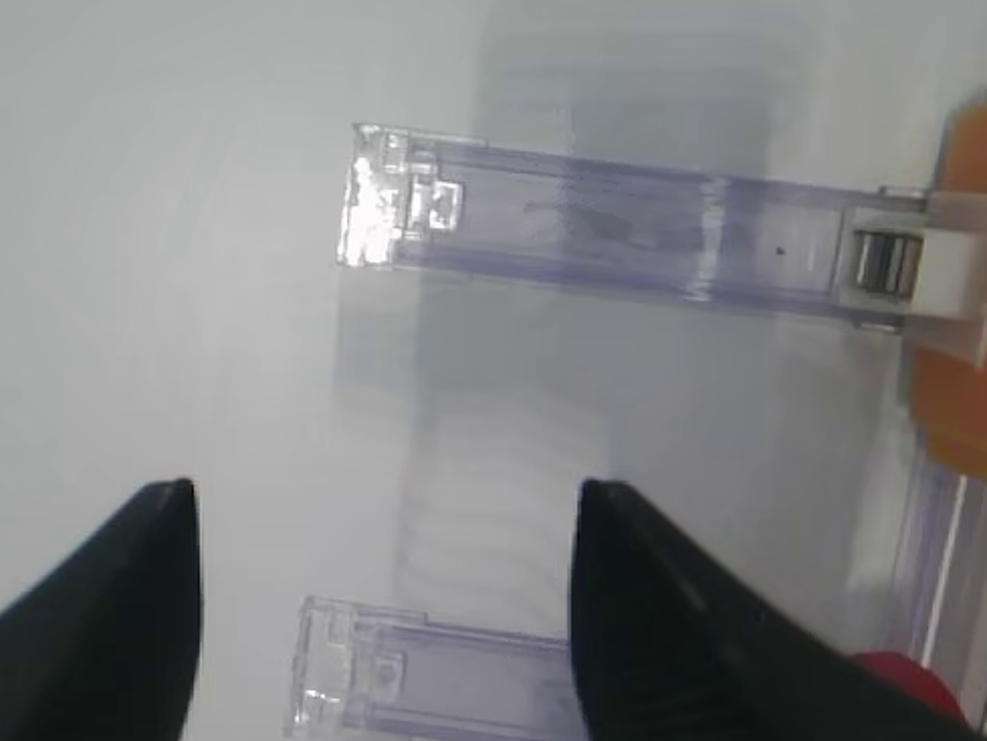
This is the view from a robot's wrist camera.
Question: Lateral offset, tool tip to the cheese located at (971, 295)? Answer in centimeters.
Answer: 13.4 centimeters to the right

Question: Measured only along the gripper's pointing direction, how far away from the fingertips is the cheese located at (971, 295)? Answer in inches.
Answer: 4.1 inches

